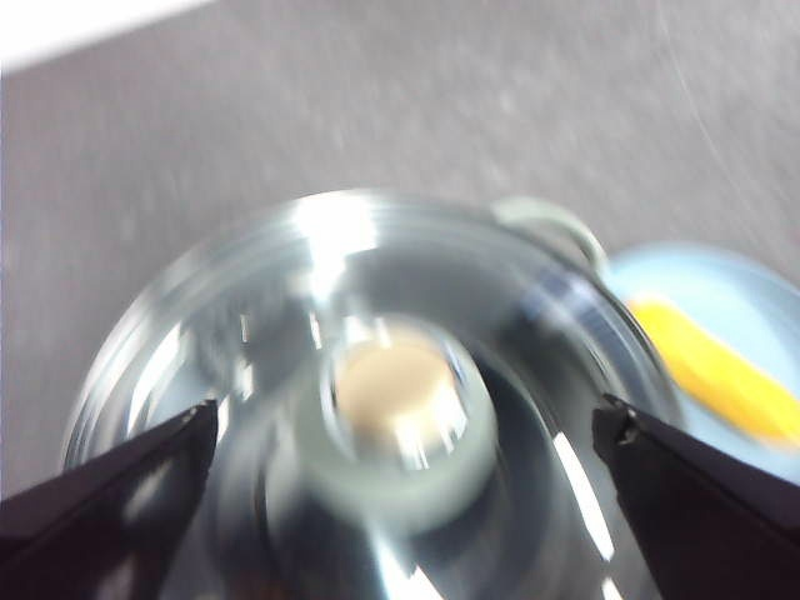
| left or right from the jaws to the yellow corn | Right. |
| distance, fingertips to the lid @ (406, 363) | 1.8 in. |
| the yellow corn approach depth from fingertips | 8.2 in. |
